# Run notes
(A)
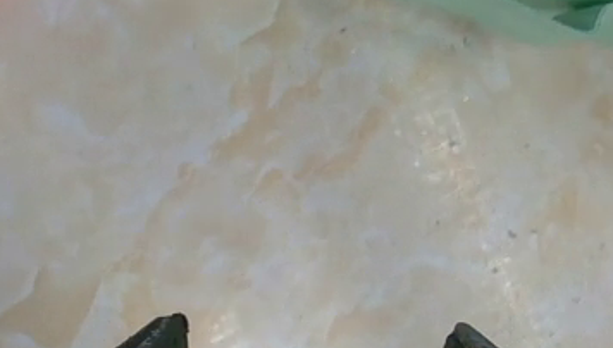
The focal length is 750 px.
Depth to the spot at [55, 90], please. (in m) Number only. 0.300
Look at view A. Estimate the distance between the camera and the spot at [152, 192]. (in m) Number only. 0.307
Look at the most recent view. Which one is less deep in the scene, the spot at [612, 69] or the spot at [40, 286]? spot at [40, 286]
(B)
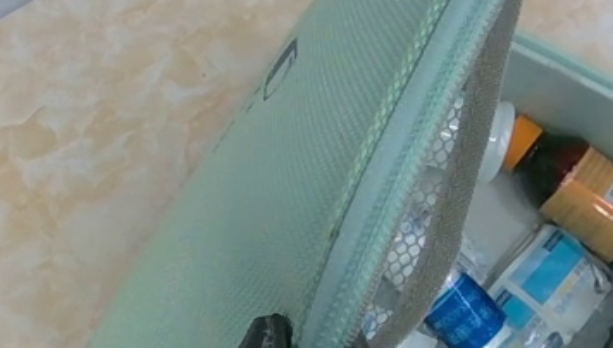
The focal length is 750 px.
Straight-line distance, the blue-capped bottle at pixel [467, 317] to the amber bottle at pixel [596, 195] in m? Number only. 0.098
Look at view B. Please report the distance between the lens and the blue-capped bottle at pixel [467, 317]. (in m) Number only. 0.359
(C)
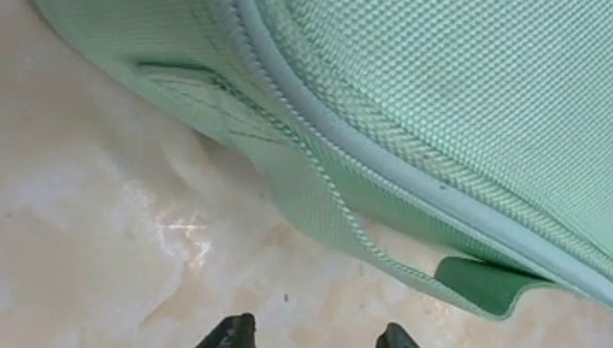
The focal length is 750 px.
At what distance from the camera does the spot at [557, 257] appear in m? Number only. 0.177
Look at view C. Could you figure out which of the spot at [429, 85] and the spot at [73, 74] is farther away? spot at [73, 74]
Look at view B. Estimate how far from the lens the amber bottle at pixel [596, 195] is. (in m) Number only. 0.388
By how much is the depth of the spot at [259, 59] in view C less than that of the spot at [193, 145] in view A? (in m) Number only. 0.180
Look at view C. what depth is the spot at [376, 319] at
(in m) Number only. 0.294
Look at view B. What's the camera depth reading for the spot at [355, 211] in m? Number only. 0.125
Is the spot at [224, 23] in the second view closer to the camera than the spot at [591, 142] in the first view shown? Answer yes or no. No.
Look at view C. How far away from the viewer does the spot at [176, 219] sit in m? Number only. 0.228
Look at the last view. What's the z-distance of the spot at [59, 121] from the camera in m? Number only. 0.201
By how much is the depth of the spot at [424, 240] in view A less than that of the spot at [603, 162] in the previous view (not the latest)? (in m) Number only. 0.066
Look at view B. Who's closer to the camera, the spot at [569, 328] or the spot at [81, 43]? spot at [569, 328]
